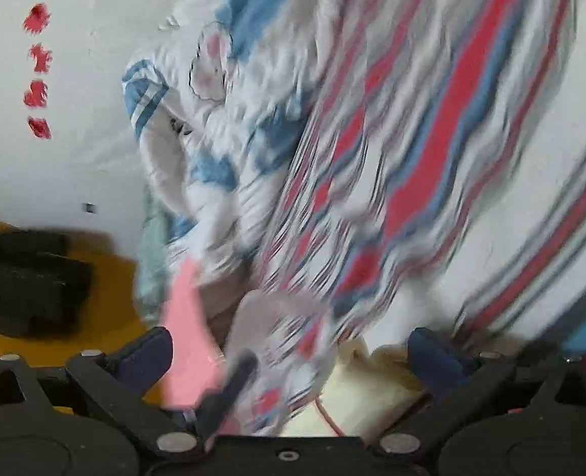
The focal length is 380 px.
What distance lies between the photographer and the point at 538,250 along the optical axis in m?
0.110

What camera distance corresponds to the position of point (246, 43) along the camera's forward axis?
0.628 metres

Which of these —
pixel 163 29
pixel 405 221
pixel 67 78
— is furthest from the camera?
pixel 67 78

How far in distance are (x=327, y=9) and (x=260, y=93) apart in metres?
0.198

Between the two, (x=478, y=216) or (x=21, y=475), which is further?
(x=478, y=216)

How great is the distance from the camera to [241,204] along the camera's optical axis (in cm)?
74.5

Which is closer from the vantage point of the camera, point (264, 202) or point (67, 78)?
point (264, 202)

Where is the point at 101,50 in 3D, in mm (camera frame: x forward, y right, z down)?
(1187, -734, -729)

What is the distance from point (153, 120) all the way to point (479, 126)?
800 mm

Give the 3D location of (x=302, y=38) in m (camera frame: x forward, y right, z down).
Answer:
(0.589, 0.018, -0.348)

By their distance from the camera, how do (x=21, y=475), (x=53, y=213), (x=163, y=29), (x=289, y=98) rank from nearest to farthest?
(x=21, y=475) < (x=289, y=98) < (x=163, y=29) < (x=53, y=213)

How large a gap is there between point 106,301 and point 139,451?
1.886m

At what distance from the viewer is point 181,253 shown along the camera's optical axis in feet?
3.016

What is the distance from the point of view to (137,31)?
114.9 centimetres

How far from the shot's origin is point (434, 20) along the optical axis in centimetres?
20.9

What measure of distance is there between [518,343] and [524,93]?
96 millimetres

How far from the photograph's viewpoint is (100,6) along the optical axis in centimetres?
106.7

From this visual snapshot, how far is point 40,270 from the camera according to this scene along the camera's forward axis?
1.429 meters

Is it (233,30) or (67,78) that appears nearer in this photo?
(233,30)

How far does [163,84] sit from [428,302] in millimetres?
811

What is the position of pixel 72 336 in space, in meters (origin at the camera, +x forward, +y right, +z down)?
(1.466, -1.012, 0.446)

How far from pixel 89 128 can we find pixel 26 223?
81.9cm

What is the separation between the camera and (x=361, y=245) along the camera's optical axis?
0.869ft
